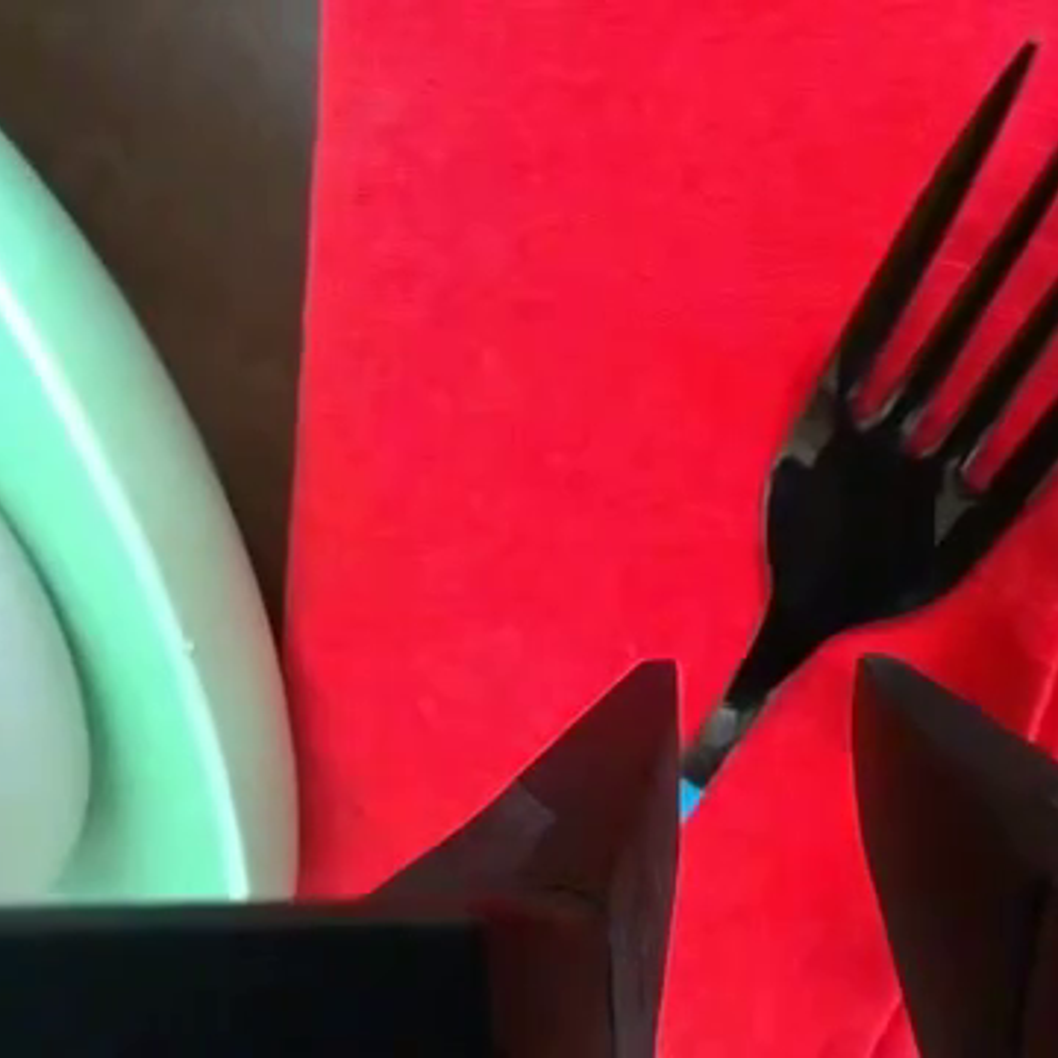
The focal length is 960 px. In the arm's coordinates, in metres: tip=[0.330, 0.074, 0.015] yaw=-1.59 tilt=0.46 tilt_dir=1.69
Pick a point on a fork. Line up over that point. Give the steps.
Fork: at (883, 527)
Spot straight below the gripper: (787, 656)
Offset right in the image ≈ 0.010 m
Offset up in the image ≈ 0.018 m
Image right, in the arm's axes = (cos(yaw), sin(yaw)) = (cos(-1.59), sin(-1.59)) = (-0.019, -1.000)
Image up, in the arm's axes = (-sin(yaw), cos(yaw)) = (1.000, -0.019)
Move = offset right × image right + offset up × image up = 0.010 × (-0.019, -1.000) + 0.018 × (1.000, -0.019) = (0.018, -0.010) m
New position = tip + move = (0.330, 0.074) + (0.018, -0.010) = (0.348, 0.064) m
Length of the move = √(0.018² + (-0.010)²) = 0.021 m
Lined up before moving (within 0.02 m)? 0.021 ≥ 0.02, so no
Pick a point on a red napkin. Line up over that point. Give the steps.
Red napkin: at (624, 171)
Spot straight below the gripper: (787, 656)
Offset right in the image ≈ -0.022 m
Offset up in the image ≈ 0.055 m
Image right, in the arm's axes = (cos(yaw), sin(yaw)) = (cos(-1.59), sin(-1.59)) = (-0.019, -1.000)
Image up, in the arm's axes = (-sin(yaw), cos(yaw)) = (1.000, -0.019)
Move = offset right × image right + offset up × image up = -0.022 × (-0.019, -1.000) + 0.055 × (1.000, -0.019) = (0.055, 0.021) m
New position = tip + move = (0.330, 0.074) + (0.055, 0.021) = (0.385, 0.095) m
Length of the move = √(0.055² + 0.021²) = 0.059 m
Lined up before moving (within 0.02 m)? 0.059 ≥ 0.02, so no
